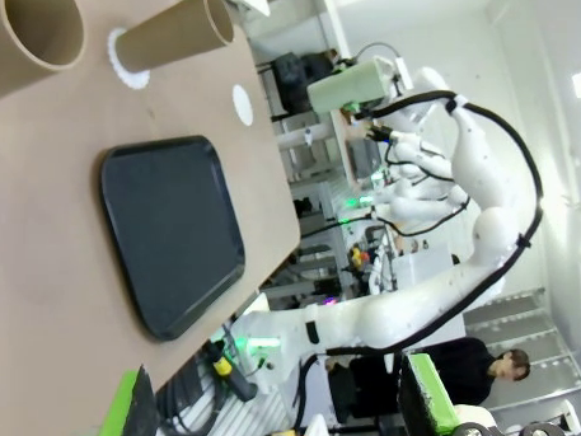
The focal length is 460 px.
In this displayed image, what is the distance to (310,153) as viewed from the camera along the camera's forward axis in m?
3.726

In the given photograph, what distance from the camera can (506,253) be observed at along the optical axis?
0.935 metres

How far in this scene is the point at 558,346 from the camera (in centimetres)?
416.2

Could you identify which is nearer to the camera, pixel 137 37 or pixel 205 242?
pixel 137 37

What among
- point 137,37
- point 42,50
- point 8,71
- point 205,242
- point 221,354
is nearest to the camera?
point 8,71

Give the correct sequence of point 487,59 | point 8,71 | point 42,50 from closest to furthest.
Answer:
point 8,71, point 42,50, point 487,59

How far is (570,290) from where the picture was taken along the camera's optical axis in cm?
405.4

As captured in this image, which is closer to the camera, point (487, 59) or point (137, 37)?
point (137, 37)

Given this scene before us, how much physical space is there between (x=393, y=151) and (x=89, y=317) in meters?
2.243

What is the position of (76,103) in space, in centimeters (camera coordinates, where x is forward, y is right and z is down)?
(50.9, -25.7, -13.9)

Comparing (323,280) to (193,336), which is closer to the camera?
(193,336)

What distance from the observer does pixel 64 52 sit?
0.982 feet

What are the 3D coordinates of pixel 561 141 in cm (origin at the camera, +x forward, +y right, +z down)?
(372.8, 250.2, -68.2)

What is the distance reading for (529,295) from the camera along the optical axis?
16.115ft

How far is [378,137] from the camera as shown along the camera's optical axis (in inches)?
101.17

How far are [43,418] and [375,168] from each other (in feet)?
7.799

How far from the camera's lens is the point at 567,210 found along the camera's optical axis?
3.867m

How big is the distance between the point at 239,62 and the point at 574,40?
3094 mm

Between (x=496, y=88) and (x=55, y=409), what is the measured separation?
5395 millimetres

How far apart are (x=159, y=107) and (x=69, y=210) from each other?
284 millimetres

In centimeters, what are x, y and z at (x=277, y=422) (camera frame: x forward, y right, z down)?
(120.9, -2.8, 57.0)

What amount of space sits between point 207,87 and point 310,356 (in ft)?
2.386

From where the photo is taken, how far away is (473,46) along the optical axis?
4.793 metres
